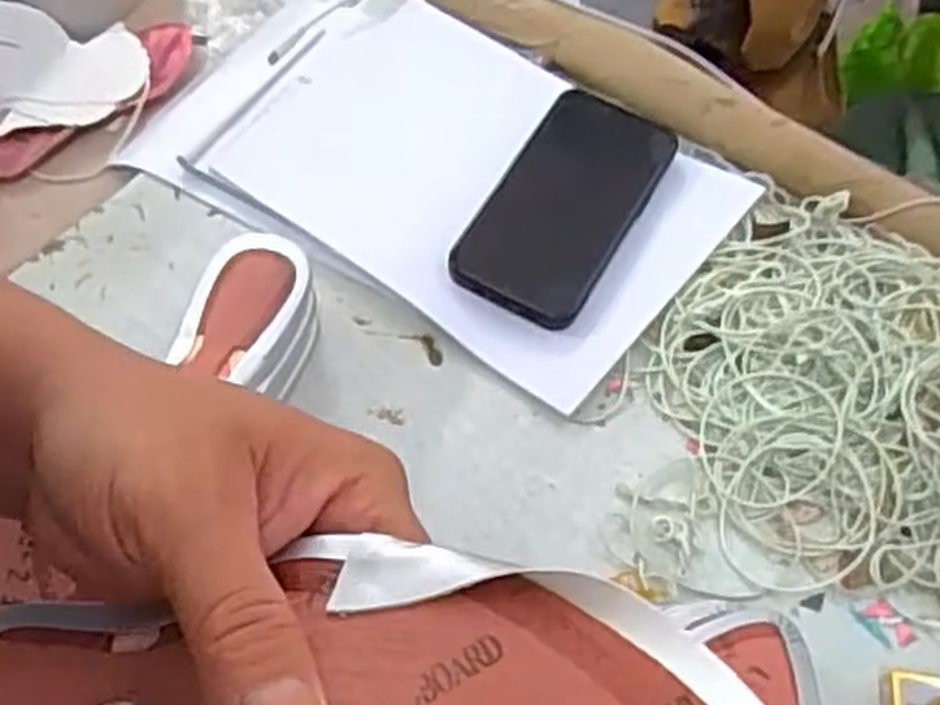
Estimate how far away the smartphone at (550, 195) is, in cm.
56.3
